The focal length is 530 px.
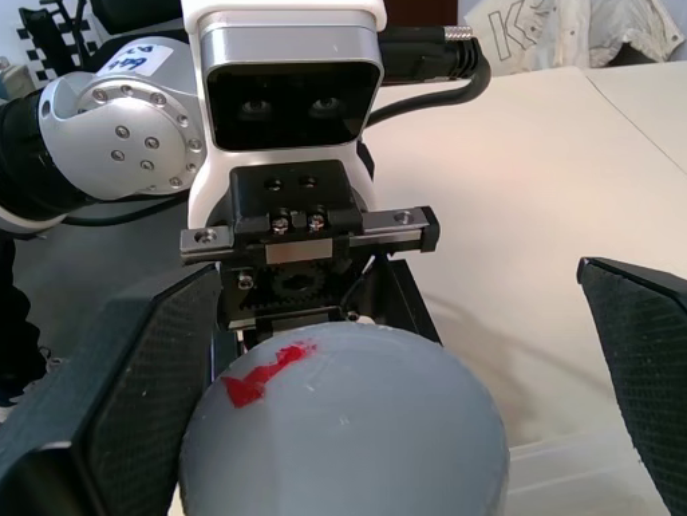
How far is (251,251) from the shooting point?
0.141m

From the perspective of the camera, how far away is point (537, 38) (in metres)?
1.263

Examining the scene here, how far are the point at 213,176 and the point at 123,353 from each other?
0.103 m

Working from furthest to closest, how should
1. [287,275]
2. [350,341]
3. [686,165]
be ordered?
[686,165], [287,275], [350,341]

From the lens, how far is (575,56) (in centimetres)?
110.4

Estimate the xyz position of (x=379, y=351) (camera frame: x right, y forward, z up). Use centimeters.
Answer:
(0.6, 8.9, -1.6)

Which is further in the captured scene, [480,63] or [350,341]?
[480,63]

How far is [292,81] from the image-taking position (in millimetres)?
119

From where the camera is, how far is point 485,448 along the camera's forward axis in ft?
0.254

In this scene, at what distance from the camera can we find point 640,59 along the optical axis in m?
1.080

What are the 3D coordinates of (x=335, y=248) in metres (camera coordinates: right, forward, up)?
(-0.002, 0.146, 0.003)

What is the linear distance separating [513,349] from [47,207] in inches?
9.81

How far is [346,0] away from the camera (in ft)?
0.375

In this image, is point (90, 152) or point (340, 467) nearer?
point (340, 467)

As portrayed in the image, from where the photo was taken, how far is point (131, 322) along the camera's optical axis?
7.0 centimetres

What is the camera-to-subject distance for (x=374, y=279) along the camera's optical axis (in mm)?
162

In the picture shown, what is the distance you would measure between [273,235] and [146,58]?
0.127 metres

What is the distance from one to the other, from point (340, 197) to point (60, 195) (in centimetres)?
16.0

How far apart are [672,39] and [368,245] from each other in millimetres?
1083

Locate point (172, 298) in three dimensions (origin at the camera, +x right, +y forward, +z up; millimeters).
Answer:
(-25, 78, -6)

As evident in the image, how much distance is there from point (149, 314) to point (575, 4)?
1.295m

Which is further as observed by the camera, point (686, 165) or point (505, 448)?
point (686, 165)

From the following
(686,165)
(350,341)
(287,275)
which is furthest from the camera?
(686,165)
